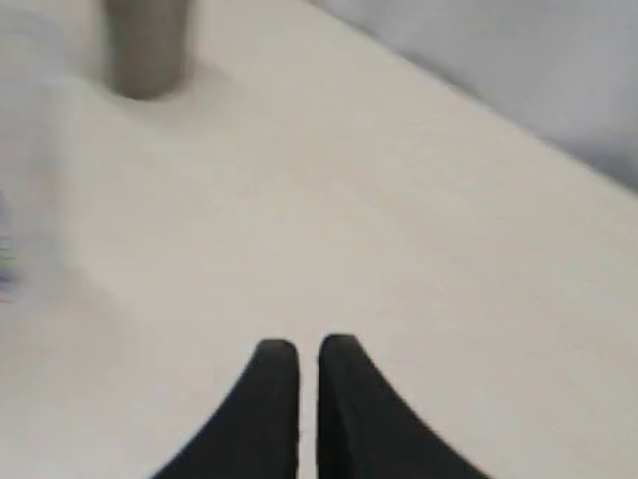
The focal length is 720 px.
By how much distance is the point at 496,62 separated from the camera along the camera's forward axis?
606 mm

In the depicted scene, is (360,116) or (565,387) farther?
(360,116)

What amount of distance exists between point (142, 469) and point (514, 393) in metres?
0.216

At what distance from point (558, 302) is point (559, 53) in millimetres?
202

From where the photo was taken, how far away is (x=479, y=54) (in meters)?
0.615

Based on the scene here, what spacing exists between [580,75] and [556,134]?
0.056 meters

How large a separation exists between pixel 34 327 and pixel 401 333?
221mm

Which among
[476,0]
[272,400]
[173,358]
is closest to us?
[272,400]

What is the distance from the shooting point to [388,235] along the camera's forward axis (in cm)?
50.9

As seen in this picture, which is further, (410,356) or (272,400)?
(410,356)

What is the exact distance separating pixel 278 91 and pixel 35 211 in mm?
291

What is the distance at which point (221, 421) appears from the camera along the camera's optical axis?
8.7 cm

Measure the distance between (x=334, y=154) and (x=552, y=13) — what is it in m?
0.193

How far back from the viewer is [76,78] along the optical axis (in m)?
0.595

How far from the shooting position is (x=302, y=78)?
625 mm

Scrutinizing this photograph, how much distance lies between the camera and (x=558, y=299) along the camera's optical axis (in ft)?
1.593

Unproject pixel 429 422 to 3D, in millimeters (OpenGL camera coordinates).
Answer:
(62, -103, -413)

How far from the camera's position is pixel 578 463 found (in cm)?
41.0

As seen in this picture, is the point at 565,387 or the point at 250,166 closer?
the point at 565,387

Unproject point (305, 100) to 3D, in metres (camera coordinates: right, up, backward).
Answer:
(-0.012, 0.117, -0.604)

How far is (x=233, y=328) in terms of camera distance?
0.437m

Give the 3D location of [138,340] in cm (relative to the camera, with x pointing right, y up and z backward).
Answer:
(-10.6, -6.0, -42.2)

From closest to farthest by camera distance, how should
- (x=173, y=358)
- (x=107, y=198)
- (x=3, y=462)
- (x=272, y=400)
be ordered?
(x=272, y=400)
(x=3, y=462)
(x=173, y=358)
(x=107, y=198)
